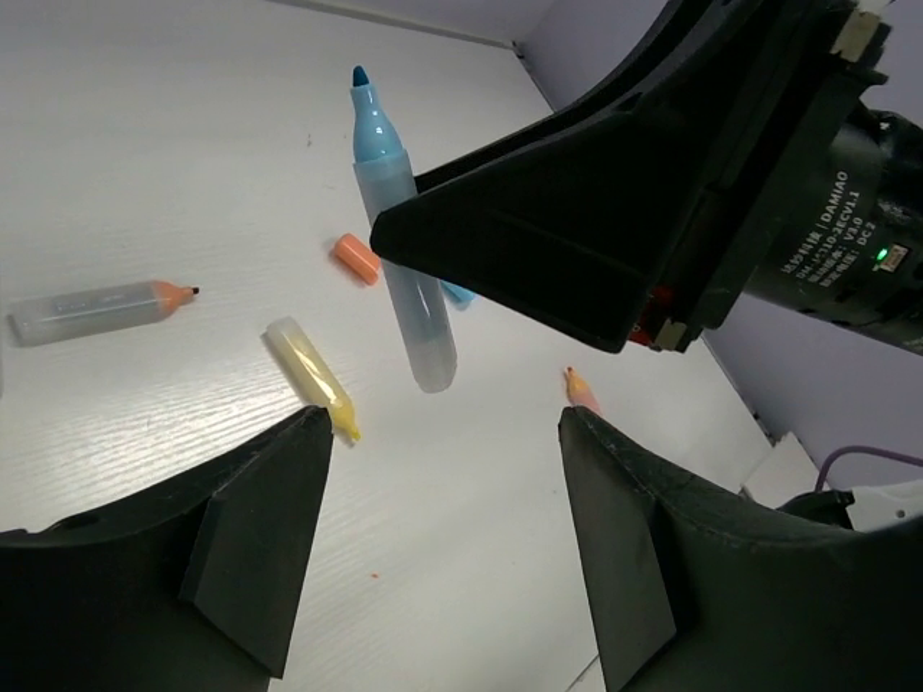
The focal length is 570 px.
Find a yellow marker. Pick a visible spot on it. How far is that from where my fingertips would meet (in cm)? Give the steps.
Where the fingertips would meet: at (443, 415), depth ~ 14.9 cm
Yellow marker: at (290, 342), depth ~ 39.8 cm
Ahead = object depth - fingertip depth = 39.8 - 14.9 = 24.9 cm
Right of the fingertips ~ -11.8 cm
Down from the fingertips ~ -2.5 cm
Total distance = sqrt(ahead**2 + right**2 + down**2) = sqrt(24.9**2 + (-11.8)**2 + (-2.5)**2) = 27.7 cm
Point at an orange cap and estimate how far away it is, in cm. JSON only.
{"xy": [351, 251], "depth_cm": 46.5}
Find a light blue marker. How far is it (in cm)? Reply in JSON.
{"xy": [382, 169], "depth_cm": 15.9}
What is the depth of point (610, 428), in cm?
12.2
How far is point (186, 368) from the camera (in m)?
0.360
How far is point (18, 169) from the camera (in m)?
0.358
